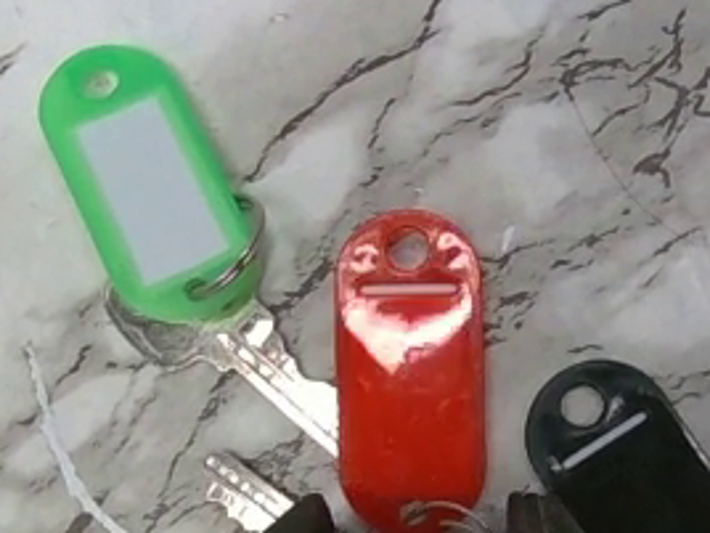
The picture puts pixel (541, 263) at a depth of 15.7 centimetres.
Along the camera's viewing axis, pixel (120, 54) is 17.4 centimetres out.
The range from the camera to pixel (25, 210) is 17.7 centimetres.
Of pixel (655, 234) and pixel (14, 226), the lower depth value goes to pixel (655, 234).
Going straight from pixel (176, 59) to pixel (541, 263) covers 6.8 centimetres.
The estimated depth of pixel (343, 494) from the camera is 15.7 centimetres.
